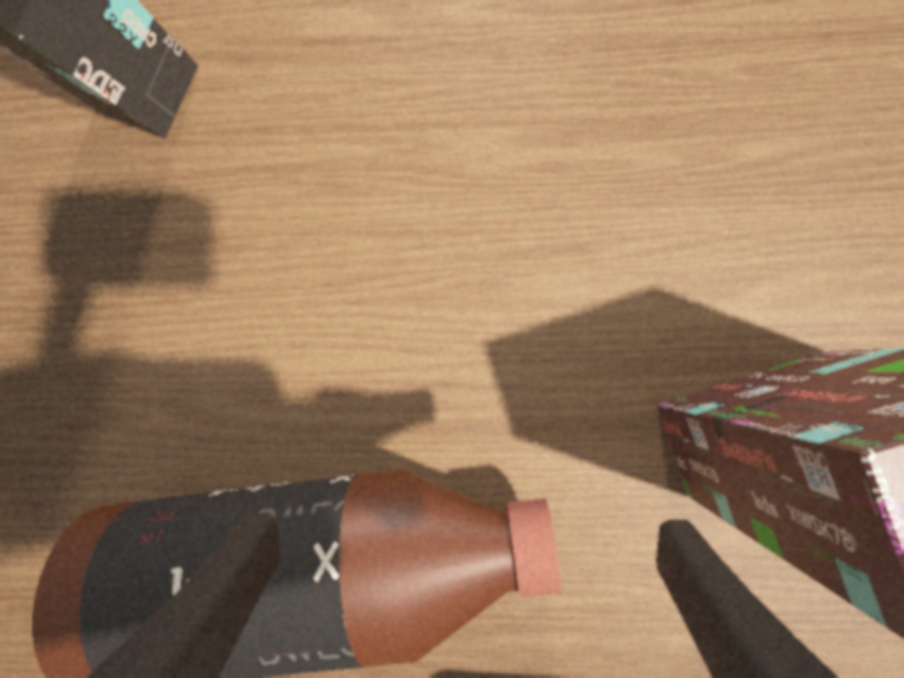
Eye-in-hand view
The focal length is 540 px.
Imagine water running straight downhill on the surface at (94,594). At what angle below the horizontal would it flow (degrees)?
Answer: 18°
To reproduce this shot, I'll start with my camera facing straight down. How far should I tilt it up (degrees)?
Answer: 5°
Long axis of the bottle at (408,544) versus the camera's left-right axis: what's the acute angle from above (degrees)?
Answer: 7°
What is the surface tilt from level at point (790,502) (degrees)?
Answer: 90°
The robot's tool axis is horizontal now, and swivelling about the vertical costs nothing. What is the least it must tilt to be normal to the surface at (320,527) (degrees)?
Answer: 48°
